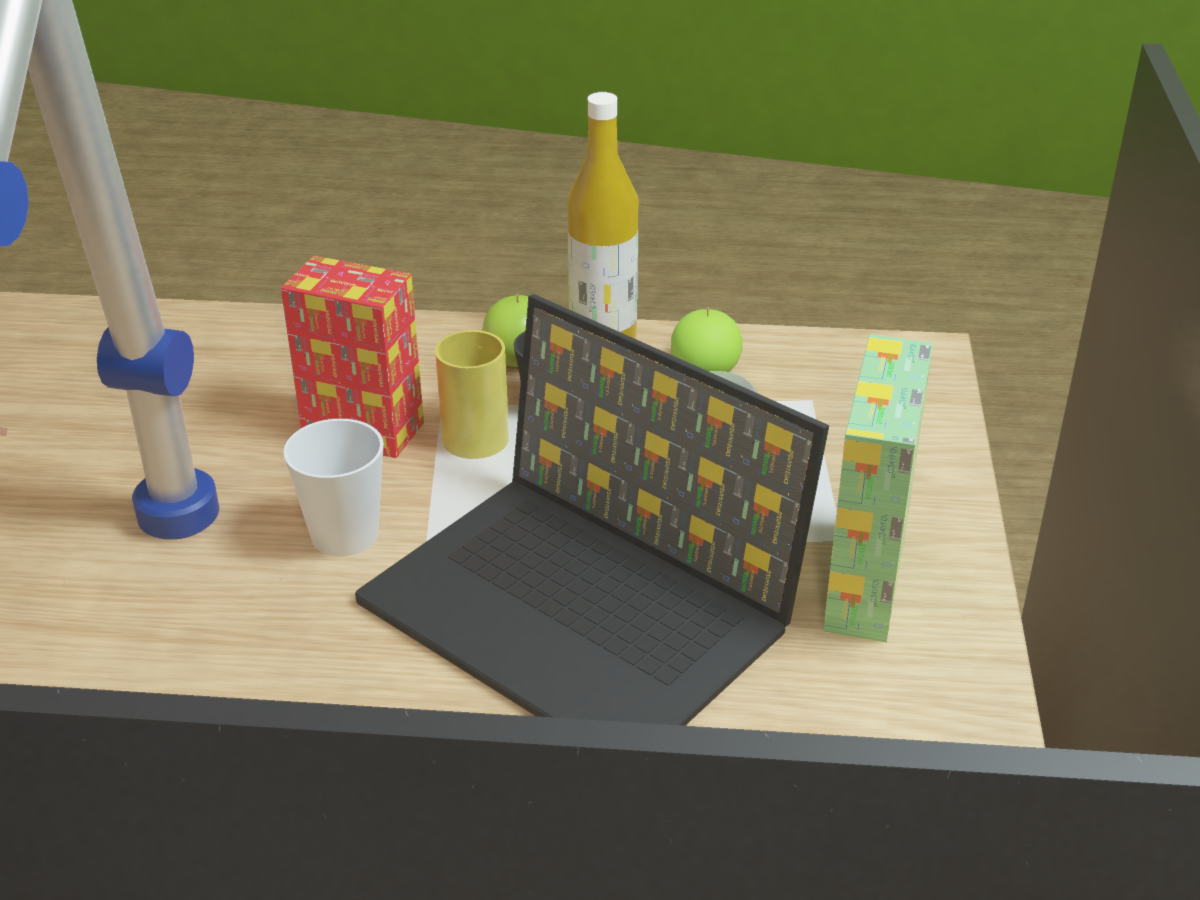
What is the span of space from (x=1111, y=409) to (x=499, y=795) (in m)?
1.016

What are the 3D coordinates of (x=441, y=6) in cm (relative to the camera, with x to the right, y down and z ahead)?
(-40.7, -114.0, 406.0)

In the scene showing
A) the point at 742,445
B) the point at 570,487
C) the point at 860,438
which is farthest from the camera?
the point at 570,487

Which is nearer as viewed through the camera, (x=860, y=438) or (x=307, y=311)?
(x=860, y=438)

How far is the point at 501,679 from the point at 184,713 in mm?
519

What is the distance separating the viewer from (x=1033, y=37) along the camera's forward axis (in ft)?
12.172

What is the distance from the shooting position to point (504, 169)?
13.206 feet

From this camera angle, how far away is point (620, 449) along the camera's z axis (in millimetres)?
1468

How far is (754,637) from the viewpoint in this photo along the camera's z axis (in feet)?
4.580

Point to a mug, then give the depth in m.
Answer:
[472,393], 1.578 m

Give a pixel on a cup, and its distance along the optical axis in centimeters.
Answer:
(343, 497), 145.1 centimeters

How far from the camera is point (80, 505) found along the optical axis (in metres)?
1.569

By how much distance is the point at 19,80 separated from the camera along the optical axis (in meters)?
1.139

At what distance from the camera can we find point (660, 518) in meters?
1.464

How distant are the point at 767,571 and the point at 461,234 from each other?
248.0 centimetres

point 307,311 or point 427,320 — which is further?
point 427,320

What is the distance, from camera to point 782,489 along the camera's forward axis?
1.360 metres

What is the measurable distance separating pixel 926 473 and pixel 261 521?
668 mm

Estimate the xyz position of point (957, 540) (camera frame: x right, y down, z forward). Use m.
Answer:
(0.344, 0.087, 1.520)
